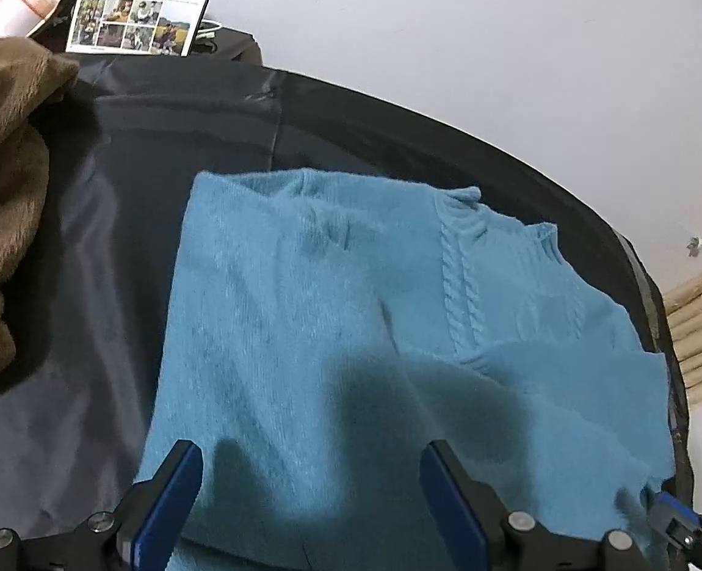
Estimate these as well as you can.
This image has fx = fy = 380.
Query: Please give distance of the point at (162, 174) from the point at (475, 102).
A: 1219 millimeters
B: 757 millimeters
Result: B
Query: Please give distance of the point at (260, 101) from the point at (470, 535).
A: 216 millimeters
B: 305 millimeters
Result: B
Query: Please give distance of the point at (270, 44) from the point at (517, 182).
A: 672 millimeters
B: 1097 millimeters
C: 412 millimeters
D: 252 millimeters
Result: A
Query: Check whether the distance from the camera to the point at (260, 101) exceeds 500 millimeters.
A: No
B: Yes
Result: A
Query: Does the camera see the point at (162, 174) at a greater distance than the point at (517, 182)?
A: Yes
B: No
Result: B
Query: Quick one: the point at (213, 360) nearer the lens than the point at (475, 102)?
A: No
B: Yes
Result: B
